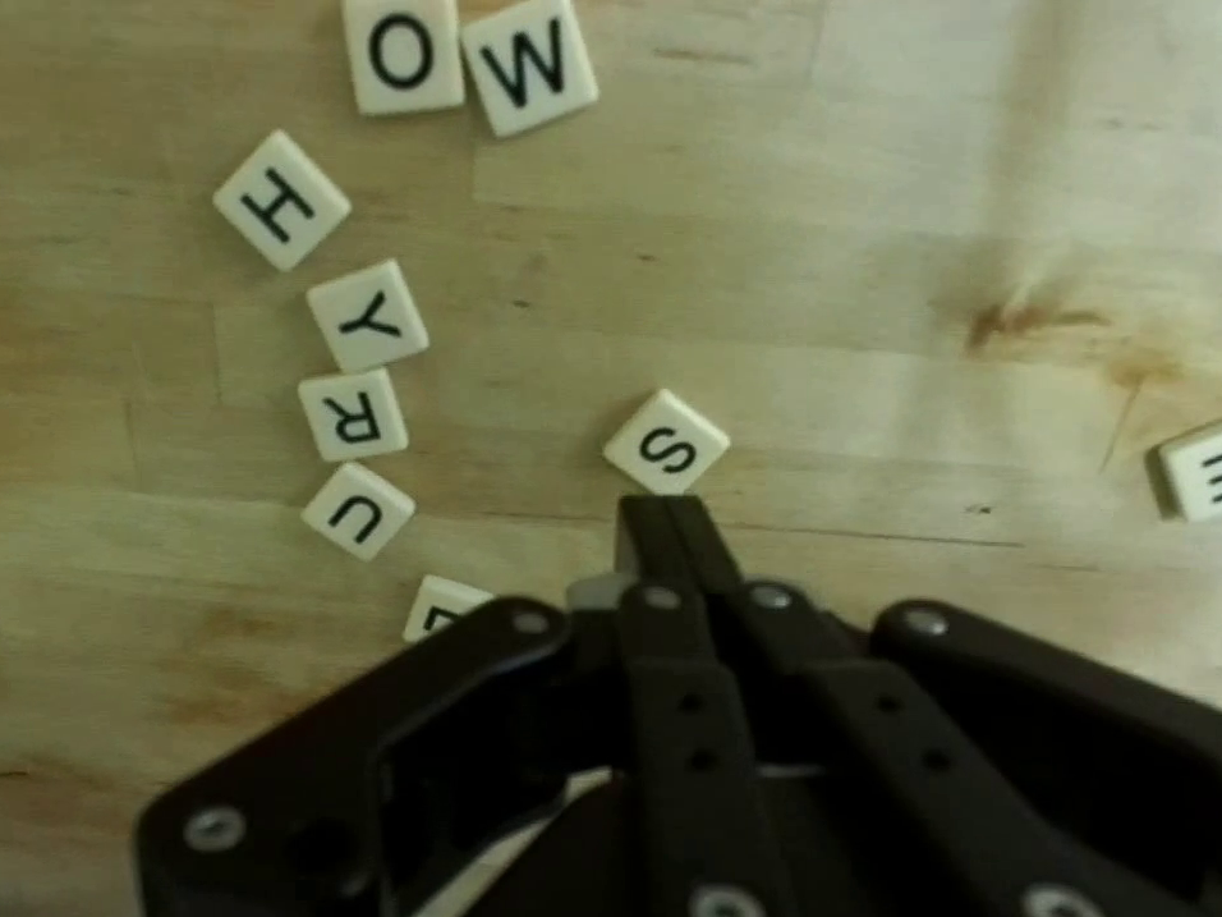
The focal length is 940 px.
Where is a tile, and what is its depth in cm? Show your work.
Pixel: (522, 42)
Edges: (476, 84), (585, 43)
Size in the image = sqrt((585 - 476)**2 + (84 - 43)**2) = 116 px
Real size ~ 1.9 cm
Distance = focal length * real size / size in the image = 940 * 1.9 / 116 = 15.4 cm
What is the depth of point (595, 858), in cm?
8.4
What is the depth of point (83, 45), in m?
0.165
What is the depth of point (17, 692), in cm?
24.8
